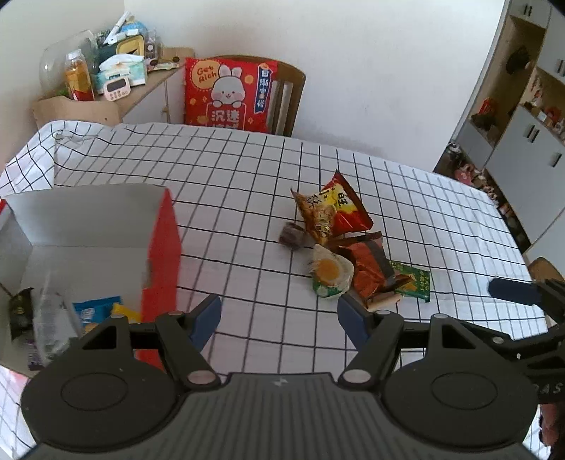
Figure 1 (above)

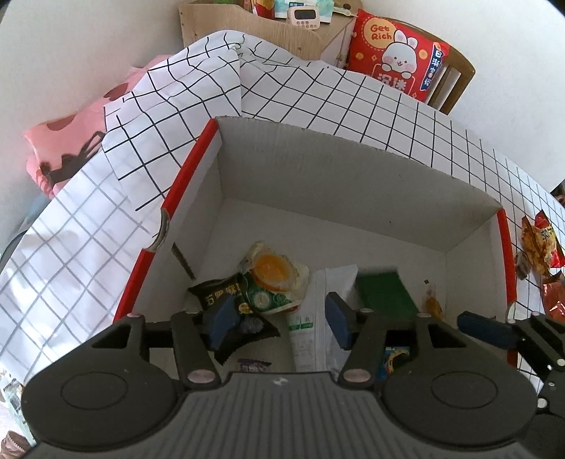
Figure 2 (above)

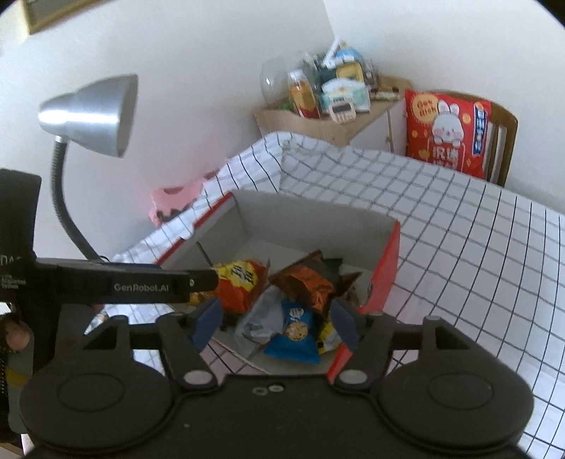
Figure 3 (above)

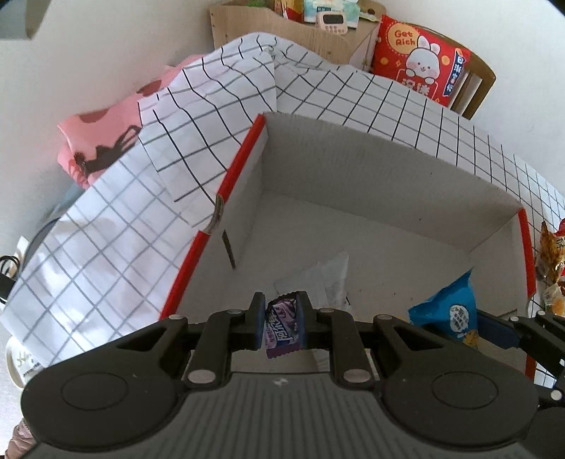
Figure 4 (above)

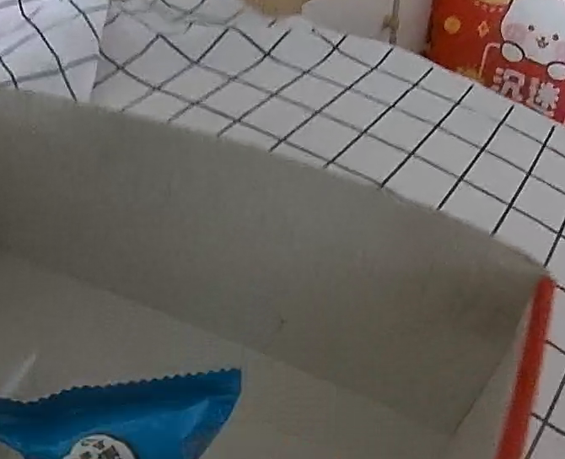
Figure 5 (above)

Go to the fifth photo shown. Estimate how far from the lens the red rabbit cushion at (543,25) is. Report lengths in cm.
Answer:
That's 74.2 centimetres.
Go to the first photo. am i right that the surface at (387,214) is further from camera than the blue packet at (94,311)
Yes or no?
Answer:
yes
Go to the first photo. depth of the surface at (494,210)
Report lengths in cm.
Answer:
Its depth is about 45.6 centimetres.
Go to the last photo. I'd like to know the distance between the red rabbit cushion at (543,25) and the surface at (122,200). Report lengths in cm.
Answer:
About 69.0 centimetres apart.
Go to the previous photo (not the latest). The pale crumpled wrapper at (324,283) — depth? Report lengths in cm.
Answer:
Around 20.9 centimetres.
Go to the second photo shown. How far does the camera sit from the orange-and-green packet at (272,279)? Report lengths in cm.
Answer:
Somewhere near 18.7 centimetres.
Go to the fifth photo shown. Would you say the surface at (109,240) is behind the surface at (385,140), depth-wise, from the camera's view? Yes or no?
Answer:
no
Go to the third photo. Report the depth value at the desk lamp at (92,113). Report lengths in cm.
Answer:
The desk lamp at (92,113) sits about 23.3 centimetres away.
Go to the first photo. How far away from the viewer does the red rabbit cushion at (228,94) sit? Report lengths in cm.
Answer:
It's about 75.6 centimetres away.
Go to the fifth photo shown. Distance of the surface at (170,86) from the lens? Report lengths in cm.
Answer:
Roughly 42.9 centimetres.
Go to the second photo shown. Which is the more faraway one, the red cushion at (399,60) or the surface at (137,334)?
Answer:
The red cushion at (399,60) lies farther out.
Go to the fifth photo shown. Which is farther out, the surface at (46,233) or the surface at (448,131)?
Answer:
The surface at (448,131) is further.
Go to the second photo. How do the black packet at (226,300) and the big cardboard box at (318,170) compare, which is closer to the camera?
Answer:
The black packet is closer to the camera.
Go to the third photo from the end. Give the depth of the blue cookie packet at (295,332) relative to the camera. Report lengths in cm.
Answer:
26.0 centimetres, roughly.
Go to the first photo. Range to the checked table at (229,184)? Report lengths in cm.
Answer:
37.1 centimetres from the camera.
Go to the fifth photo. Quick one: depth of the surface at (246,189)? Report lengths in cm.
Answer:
Looks like 22.5 centimetres.
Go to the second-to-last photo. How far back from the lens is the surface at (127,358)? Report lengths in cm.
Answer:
The depth is 5.9 centimetres.
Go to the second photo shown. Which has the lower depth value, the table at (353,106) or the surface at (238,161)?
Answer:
The surface at (238,161).
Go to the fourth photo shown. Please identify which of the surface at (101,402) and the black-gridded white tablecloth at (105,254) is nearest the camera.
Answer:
That's the surface at (101,402).
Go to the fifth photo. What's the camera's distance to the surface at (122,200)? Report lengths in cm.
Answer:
Approximately 25.4 centimetres.
